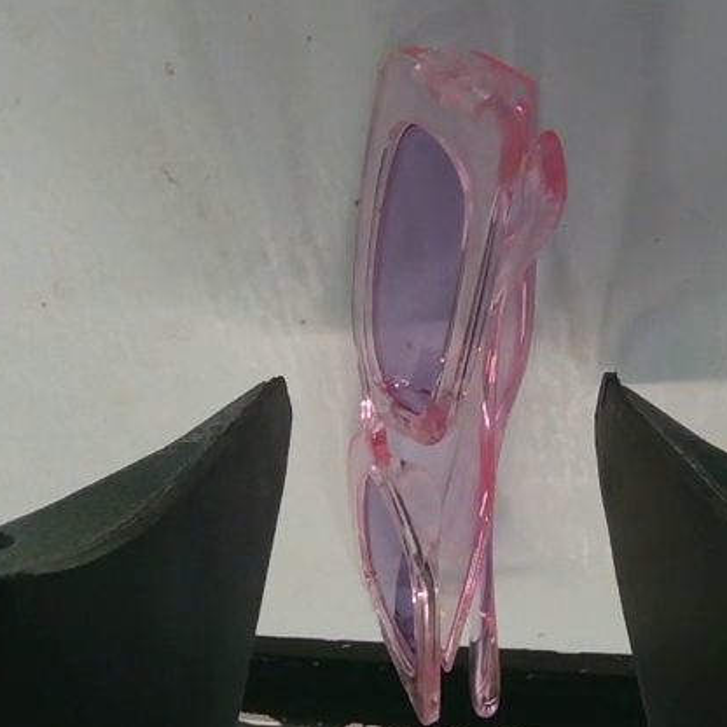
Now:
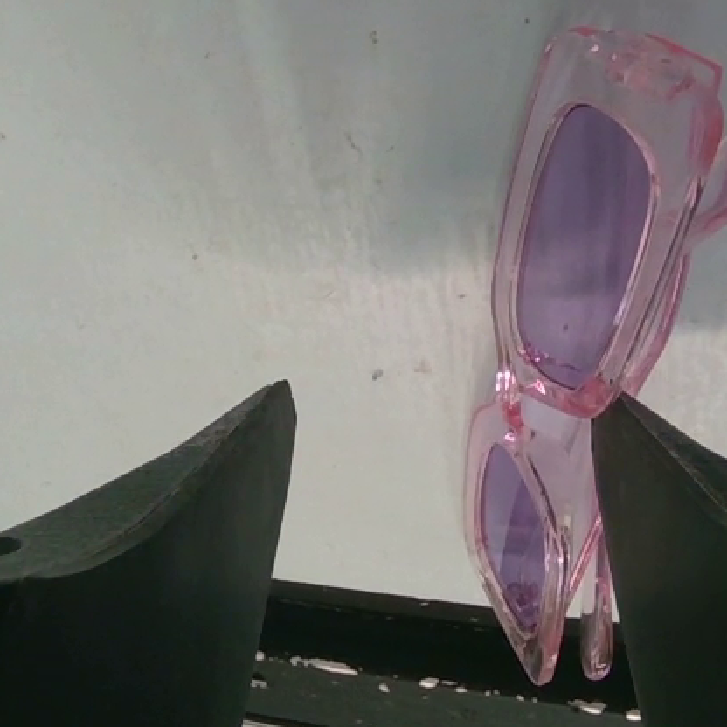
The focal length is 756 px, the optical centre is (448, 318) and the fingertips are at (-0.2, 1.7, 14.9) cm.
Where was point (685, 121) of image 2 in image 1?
[494, 136]
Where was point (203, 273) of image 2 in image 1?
[54, 320]
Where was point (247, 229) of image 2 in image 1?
[88, 272]
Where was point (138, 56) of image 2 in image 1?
out of view
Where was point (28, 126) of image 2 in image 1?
out of view
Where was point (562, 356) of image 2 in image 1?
[416, 381]
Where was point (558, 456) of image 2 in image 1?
[423, 484]
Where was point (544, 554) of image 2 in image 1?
[412, 588]
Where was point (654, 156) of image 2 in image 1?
[467, 173]
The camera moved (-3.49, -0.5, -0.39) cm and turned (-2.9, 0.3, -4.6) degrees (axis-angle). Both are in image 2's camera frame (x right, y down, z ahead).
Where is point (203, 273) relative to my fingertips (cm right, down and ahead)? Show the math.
Match in image 1: (54, 320)
Lens distortion: small
With the camera's turn undone = (54, 320) rotated by (2.9, -0.3, 4.6) degrees = (51, 250)
Disparity in x = 51 − 203 = -152 px
Pixels from centre = 51 − 448 = -397 px
Depth = (focal length × move right − pixels from centre × move ahead) / disparity = (756 × (-3.49) − (-397) × (-0.39)) / (-152) = (-2638.44 − 154.83) / (-152) = -2793.27 / (-152) = 18.4 cm
Right of the camera = (x − centre x) × depth / focal length = (203 − 448) × 18.4 / 756 = -6.0 cm
Down from the camera = (y − centre y) × depth / focal length = (273 − 318) × 18.4 / 756 = -1.1 cm
From the fingertips = (right, down, depth) − fingertips = (-6.0, -1.1, 18.4) − (-0.2, 1.7, 14.9) = (-5.8, -2.8, 3.5) cm
Between the fingers? no
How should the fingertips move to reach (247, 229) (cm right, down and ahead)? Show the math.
Match in image 1: (88, 272)
Lens distortion: small
With the camera's turn undone = (88, 272) rotated by (2.9, -0.3, 4.6) degrees = (88, 204)
Disparity in x = 88 − 247 = -159 px
Pixels from centre = 88 − 448 = -360 px
Depth = (focal length × move right − pixels from centre × move ahead) / disparity = (756 × (-3.49) − (-360) × (-0.39)) / (-159) = (-2638.44 − 140.4) / (-159) = -2778.84 / (-159) = 17.5 cm
Right of the camera = (x − centre x) × depth / focal length = (247 − 448) × 17.5 / 756 = -4.7 cm
Down from the camera = (y − centre y) × depth / focal length = (229 − 318) × 17.5 / 756 = -2.1 cm
From the fingertips = (right, down, depth) − fingertips = (-4.7, -2.1, 17.5) − (-0.2, 1.7, 14.9) = (-4.5, -3.8, 2.6) cm
Between the fingers? no
